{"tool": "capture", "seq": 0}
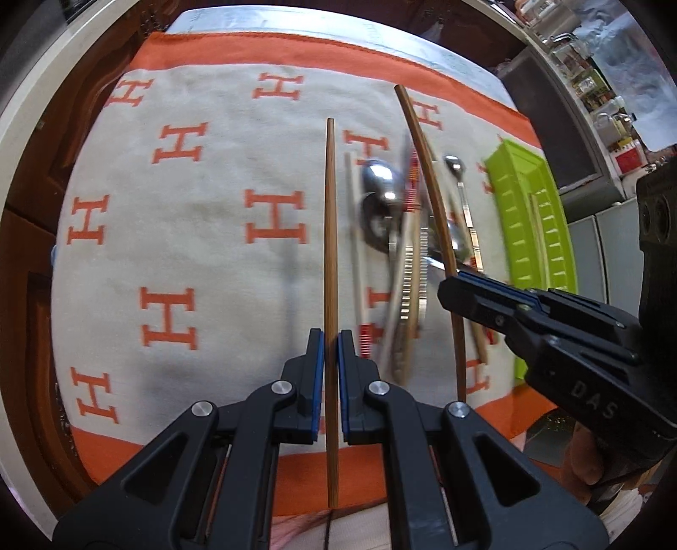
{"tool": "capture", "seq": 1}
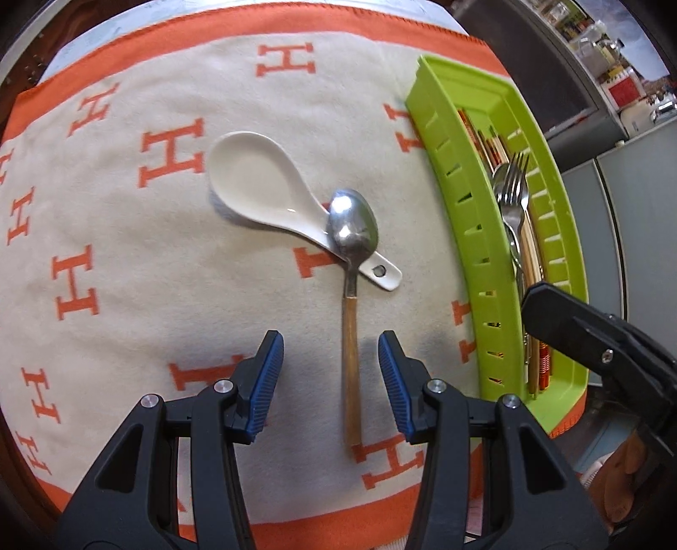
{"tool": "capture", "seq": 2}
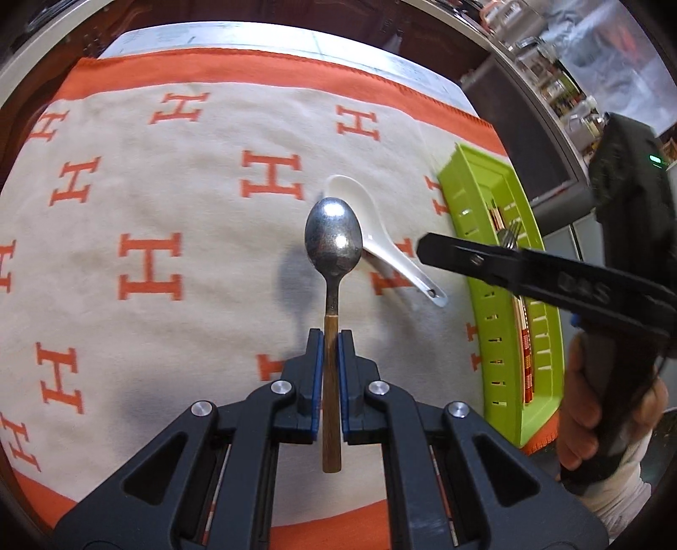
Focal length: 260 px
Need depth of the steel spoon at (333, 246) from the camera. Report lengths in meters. 0.127 metres.
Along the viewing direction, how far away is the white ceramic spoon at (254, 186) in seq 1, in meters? 0.121 metres.
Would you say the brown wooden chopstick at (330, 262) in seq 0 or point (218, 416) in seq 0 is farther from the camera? The brown wooden chopstick at (330, 262) in seq 0.
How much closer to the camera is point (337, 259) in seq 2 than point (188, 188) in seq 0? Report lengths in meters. 0.046 metres.
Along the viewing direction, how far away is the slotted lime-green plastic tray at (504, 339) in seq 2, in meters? 0.175 metres.
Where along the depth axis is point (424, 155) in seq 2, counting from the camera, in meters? 0.249 metres.
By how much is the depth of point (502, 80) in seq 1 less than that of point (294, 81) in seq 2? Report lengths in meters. 0.071 metres.
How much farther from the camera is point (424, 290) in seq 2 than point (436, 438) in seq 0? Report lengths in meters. 0.126 metres.
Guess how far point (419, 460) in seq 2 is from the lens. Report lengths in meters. 0.046 metres.
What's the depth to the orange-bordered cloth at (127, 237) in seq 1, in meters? 0.115 metres.
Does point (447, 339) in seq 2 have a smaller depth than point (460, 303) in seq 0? No.
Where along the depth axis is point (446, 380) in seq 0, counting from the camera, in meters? 0.200 metres.
